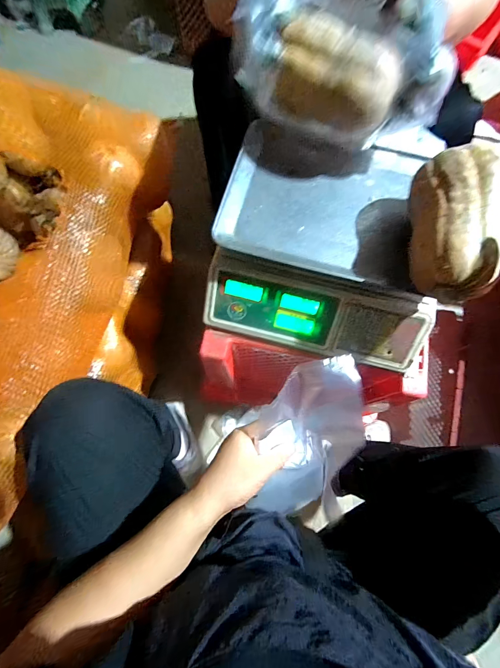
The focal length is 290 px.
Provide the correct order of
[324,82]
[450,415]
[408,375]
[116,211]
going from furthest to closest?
[450,415], [116,211], [408,375], [324,82]

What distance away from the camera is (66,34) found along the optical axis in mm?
1337

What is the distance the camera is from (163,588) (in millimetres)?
261

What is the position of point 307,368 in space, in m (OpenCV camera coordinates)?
(0.063, 0.038, 0.307)

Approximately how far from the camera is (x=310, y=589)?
0.240 m

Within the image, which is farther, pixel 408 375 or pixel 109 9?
pixel 109 9

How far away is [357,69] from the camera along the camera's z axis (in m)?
0.336

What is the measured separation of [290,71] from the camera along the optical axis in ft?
1.152

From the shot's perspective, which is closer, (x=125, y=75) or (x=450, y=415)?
(x=450, y=415)

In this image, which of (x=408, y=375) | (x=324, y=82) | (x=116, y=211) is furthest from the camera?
(x=116, y=211)

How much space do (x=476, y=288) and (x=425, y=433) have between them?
0.633 metres

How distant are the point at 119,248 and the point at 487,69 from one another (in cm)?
183.6

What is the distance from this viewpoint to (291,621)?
7.65 inches

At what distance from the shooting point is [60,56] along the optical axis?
1394mm

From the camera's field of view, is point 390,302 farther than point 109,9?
No

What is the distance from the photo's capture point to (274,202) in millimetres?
424

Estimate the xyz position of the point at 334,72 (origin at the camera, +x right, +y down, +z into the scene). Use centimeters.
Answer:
(9.9, -30.1, 34.1)

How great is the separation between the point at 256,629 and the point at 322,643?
0.145ft

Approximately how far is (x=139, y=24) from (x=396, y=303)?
5.470ft

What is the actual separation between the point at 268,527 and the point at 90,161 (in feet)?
2.043

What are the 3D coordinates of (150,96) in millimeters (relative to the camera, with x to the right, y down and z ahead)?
(-434, -1037, 1322)

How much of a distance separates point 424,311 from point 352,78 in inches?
11.71

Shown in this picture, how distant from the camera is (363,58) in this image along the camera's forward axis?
1.087ft
